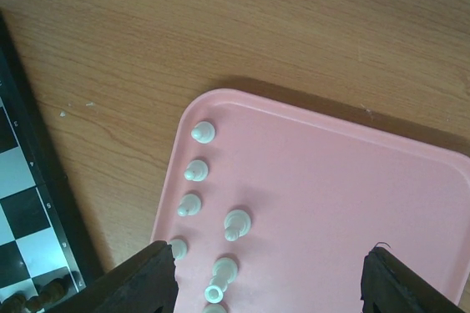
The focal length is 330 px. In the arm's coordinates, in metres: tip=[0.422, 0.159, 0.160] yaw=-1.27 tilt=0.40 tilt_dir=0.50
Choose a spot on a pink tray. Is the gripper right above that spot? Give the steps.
Pink tray: pixel (329, 187)
Going straight down, the gripper lands at: (289, 183)
Error right in the image ≈ 0.029 m
Error up in the image ≈ -0.003 m
Image right, in the arm's axes = (cos(yaw), sin(yaw)) = (cos(-1.27), sin(-1.27)) = (0.296, -0.955)
Image up, in the arm's axes = (-sin(yaw), cos(yaw)) = (0.955, 0.296)
Move = error right · image right + error up · image up = 0.029 · (0.296, -0.955) + (-0.003) · (0.955, 0.296) = (0.006, -0.029) m
New position = tip + move = (0.422, 0.159) + (0.006, -0.029) = (0.428, 0.130) m
Length of the move = √(0.006² + (-0.029)²) = 0.030 m
Lined up (within 0.02 m)? 0.030 ≥ 0.02, so no
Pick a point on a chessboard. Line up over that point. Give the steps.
Chessboard: pixel (45, 243)
Going straight down, the gripper lands at: (289, 183)
Error right in the image ≈ -0.182 m
Error up in the image ≈ -0.048 m
Image right, in the arm's axes = (cos(yaw), sin(yaw)) = (cos(-1.27), sin(-1.27)) = (0.296, -0.955)
Image up, in the arm's axes = (-sin(yaw), cos(yaw)) = (0.955, 0.296)
Move = error right · image right + error up · image up = -0.182 · (0.296, -0.955) + (-0.048) · (0.955, 0.296) = (-0.100, 0.160) m
New position = tip + move = (0.422, 0.159) + (-0.100, 0.160) = (0.322, 0.319) m
Length of the move = √((-0.100)² + 0.160²) = 0.189 m
Lined up to begin with (within 0.02 m)? 0.189 ≥ 0.02, so no
